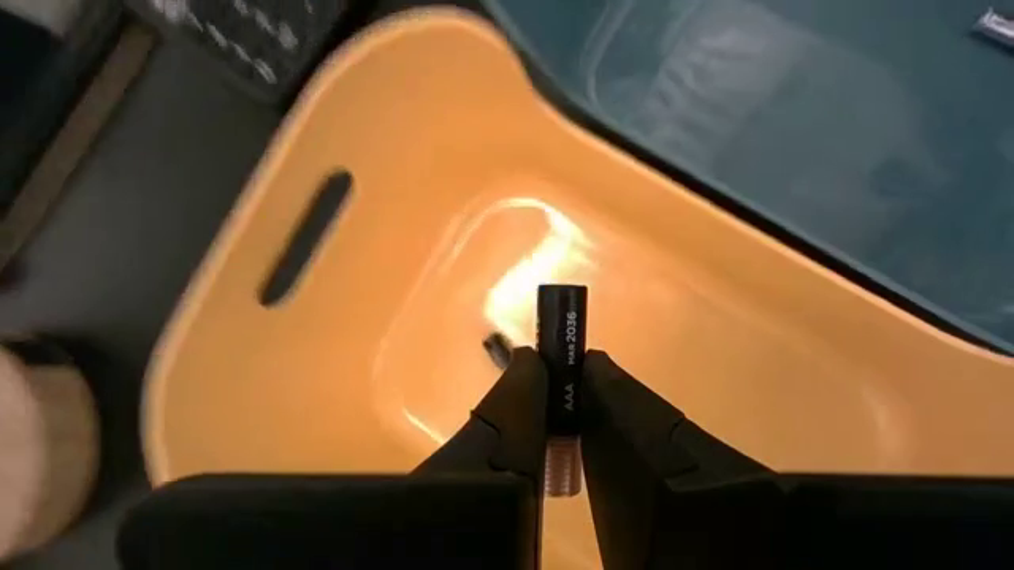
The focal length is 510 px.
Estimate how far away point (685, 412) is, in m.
0.264
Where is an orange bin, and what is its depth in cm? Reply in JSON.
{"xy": [238, 364], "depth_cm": 24.4}
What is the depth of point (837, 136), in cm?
26.0
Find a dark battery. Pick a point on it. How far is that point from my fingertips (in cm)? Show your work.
Where the fingertips would meet: pixel (559, 379), depth: about 11.0 cm
Dark battery: pixel (561, 357), depth: about 9.8 cm
Forward = object depth - fingertip depth = 9.8 - 11.0 = -1.2 cm
Right of the fingertips: about -0.1 cm
Down from the fingertips: about -0.6 cm
Straight-line distance = sqrt(forward^2 + right^2 + down^2) = sqrt((-1.2)^2 + (-0.1)^2 + (-0.6)^2) = 1.3 cm
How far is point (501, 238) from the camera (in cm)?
29.3
